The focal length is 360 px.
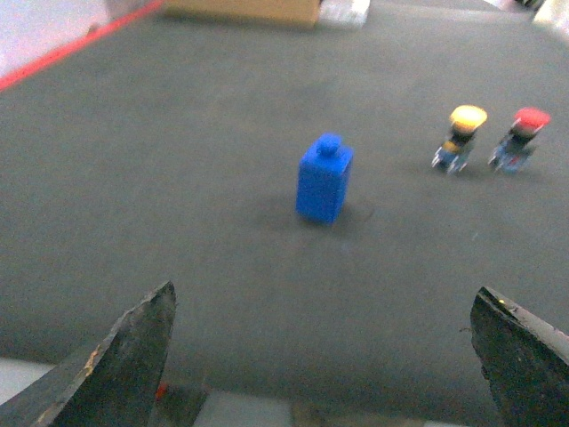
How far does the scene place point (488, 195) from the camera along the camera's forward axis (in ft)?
1.479

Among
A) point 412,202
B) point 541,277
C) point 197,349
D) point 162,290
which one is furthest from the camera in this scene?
point 412,202

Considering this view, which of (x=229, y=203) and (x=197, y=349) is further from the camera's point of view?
(x=229, y=203)

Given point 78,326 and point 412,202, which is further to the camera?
point 412,202

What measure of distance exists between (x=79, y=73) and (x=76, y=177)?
36.9 centimetres

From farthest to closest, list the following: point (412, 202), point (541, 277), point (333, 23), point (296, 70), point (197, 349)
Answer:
point (333, 23)
point (296, 70)
point (412, 202)
point (541, 277)
point (197, 349)

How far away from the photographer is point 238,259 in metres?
0.357

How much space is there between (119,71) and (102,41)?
0.209m

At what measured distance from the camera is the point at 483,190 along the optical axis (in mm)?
458

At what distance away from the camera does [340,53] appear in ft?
2.805

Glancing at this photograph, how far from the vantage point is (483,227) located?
408 millimetres

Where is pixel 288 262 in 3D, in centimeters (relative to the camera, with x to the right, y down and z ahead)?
(-0.4, 4.0, 35.7)

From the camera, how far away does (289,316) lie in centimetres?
31.6

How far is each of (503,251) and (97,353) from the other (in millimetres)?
408

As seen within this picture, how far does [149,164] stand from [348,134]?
11.48 inches

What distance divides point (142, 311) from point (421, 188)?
1.401 feet

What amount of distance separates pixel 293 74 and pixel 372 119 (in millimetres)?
233

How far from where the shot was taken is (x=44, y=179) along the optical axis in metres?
0.438

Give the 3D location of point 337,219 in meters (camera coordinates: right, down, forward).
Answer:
(0.050, -0.003, 0.406)

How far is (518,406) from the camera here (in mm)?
80

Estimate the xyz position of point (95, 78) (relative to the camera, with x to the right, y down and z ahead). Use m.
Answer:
(-0.371, -0.271, 0.673)

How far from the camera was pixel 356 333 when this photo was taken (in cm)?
30.8

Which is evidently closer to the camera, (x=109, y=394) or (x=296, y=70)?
(x=109, y=394)
